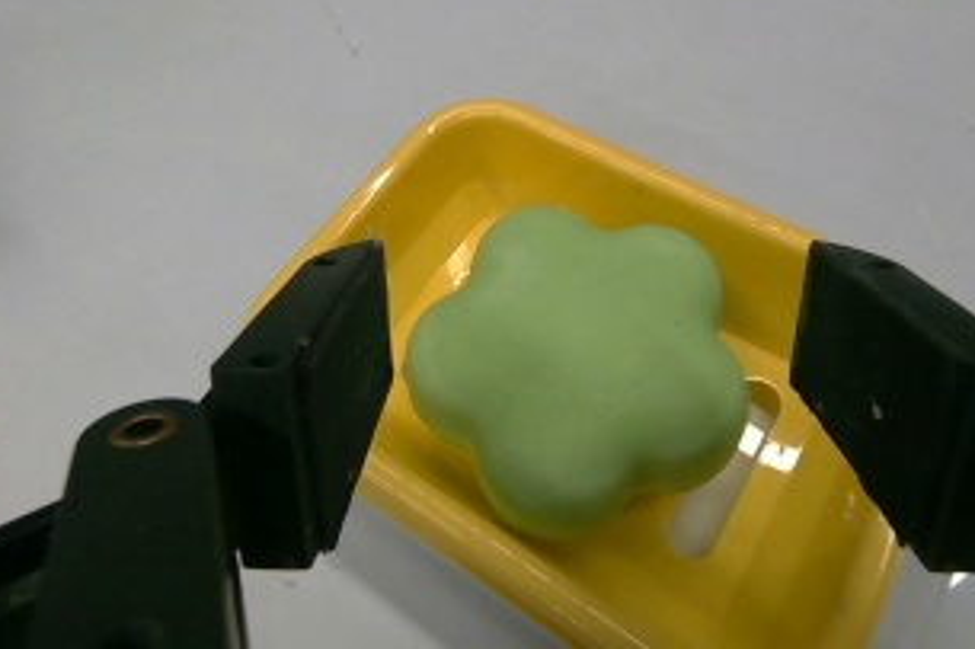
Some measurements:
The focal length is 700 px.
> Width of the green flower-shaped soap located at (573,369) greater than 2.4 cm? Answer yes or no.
Yes.
